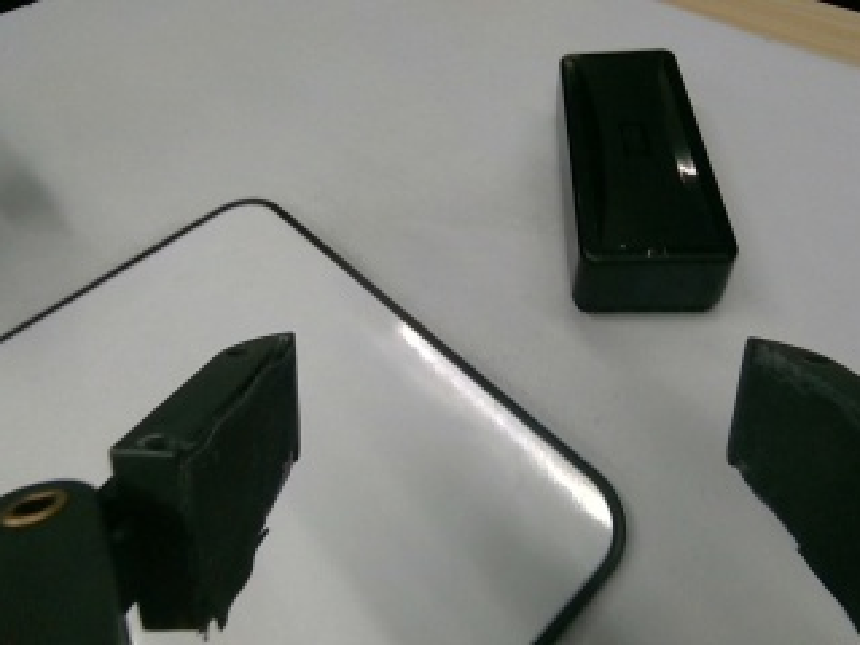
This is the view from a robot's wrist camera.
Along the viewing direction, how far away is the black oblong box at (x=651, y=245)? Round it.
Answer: Depth: 7 in.
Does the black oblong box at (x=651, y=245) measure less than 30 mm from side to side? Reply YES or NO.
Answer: NO
